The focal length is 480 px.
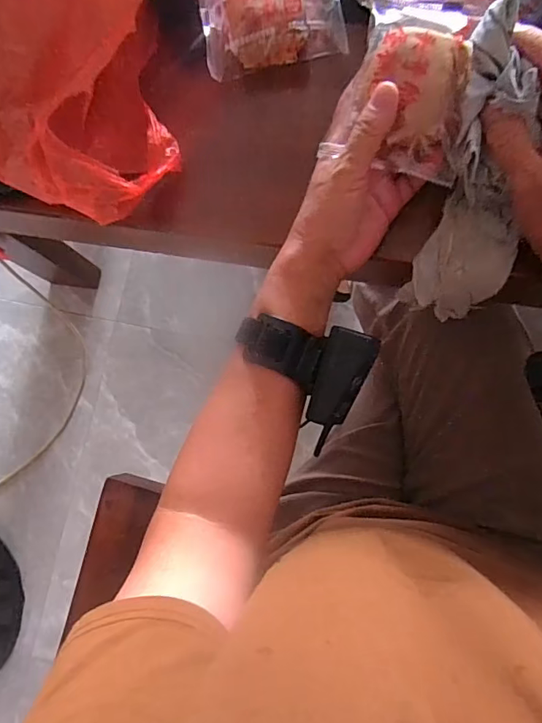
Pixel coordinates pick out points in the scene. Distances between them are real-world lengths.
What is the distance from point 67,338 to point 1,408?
234 millimetres

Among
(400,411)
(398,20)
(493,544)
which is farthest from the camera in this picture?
(400,411)

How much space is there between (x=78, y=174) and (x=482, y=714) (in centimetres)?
42.7

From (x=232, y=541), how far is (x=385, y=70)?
12.73 inches

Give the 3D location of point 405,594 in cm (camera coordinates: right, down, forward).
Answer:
(8.0, 13.9, 28.2)

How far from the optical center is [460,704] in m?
0.225

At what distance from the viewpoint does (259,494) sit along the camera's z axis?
32.6 centimetres

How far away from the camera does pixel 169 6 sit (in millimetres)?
430

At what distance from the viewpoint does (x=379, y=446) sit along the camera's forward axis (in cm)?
50.0

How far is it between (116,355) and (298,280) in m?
0.907

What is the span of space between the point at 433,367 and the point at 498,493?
0.417ft

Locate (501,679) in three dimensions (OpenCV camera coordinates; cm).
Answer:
(11.3, 15.6, 23.0)

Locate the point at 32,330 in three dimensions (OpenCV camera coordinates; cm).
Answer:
(-59.0, -7.6, 117.7)

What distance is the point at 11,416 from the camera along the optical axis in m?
1.146

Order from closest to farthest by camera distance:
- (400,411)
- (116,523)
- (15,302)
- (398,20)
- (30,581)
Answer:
1. (398,20)
2. (116,523)
3. (400,411)
4. (30,581)
5. (15,302)

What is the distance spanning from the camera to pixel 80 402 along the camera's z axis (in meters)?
1.136

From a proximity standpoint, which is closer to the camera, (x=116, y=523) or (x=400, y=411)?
(x=116, y=523)

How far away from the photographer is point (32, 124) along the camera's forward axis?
1.216ft

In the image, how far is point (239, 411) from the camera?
0.329m

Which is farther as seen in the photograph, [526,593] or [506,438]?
[506,438]

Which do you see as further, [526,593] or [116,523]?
[116,523]

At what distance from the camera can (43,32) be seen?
361 millimetres

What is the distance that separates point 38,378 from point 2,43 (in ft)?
3.006
